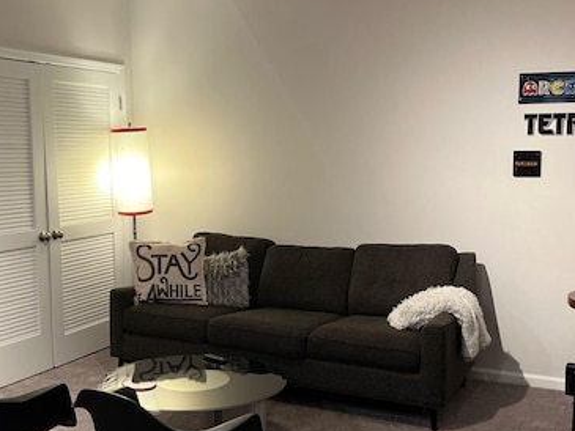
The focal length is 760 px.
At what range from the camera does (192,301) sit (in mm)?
4706

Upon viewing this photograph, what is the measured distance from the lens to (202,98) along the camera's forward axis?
5.29 meters

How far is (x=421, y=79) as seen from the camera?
463 cm

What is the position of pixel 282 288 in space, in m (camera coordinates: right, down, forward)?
(-0.03, 0.46, 4.75)

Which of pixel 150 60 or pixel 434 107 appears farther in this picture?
pixel 150 60

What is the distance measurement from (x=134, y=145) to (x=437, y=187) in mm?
2006

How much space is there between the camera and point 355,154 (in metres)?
4.85

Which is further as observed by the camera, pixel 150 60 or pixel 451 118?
pixel 150 60

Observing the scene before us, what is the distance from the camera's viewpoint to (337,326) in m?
4.12

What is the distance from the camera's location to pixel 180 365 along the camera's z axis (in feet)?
12.0

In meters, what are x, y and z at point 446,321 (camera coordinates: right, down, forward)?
(0.80, 0.54, 3.85)

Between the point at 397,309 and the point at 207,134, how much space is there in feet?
6.53

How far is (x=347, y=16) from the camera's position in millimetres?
4805

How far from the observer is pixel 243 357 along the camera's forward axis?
3.88 meters

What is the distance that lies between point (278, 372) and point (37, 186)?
188cm

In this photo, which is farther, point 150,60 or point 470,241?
point 150,60

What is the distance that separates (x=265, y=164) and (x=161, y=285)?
1.08 m

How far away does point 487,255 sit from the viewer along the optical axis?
4.55 metres

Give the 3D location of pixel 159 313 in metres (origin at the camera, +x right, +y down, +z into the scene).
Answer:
(-0.77, 0.60, 4.57)

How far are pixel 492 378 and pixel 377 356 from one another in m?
1.09

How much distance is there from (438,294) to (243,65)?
2.10 m
